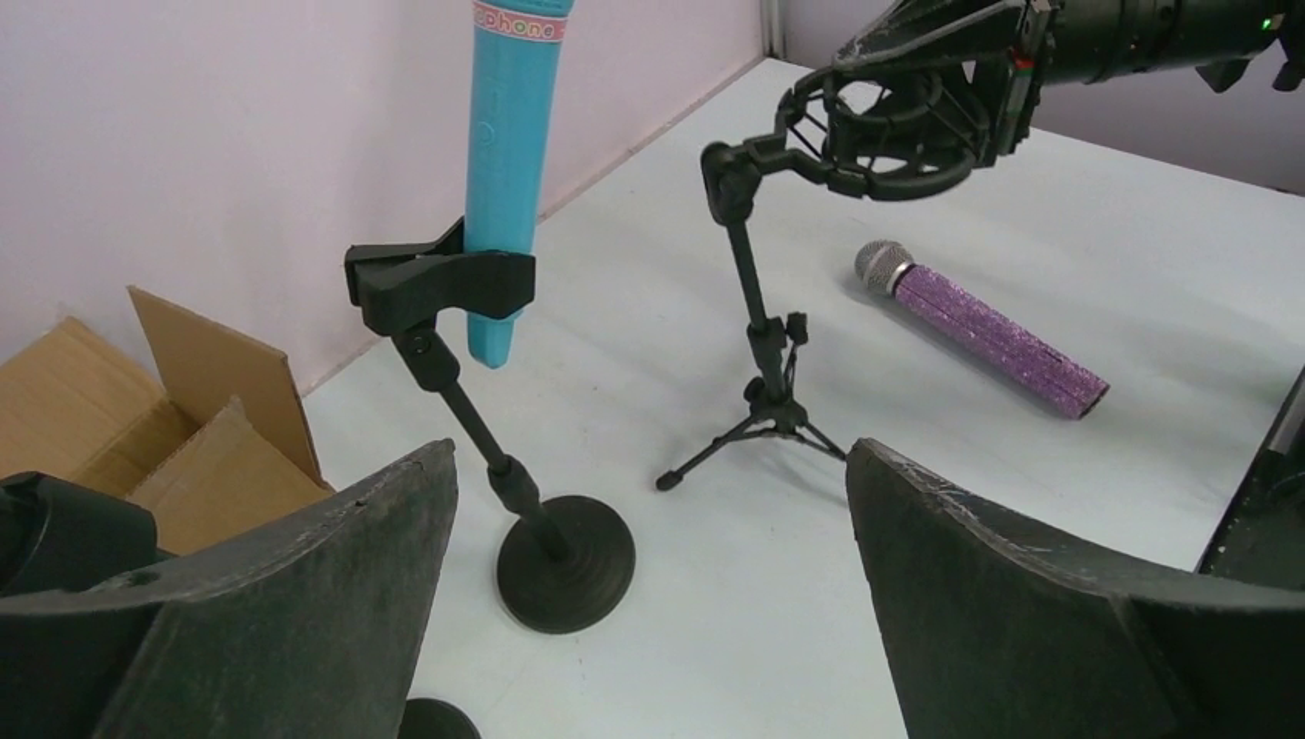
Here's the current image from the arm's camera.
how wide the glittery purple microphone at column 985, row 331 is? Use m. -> 0.042
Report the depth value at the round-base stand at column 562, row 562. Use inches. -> 19.8
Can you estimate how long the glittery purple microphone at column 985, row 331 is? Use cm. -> 23.4
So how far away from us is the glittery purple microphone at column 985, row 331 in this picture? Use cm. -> 55.6
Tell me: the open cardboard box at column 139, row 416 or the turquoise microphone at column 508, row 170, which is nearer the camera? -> turquoise microphone
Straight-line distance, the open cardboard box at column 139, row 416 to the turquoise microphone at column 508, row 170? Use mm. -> 450
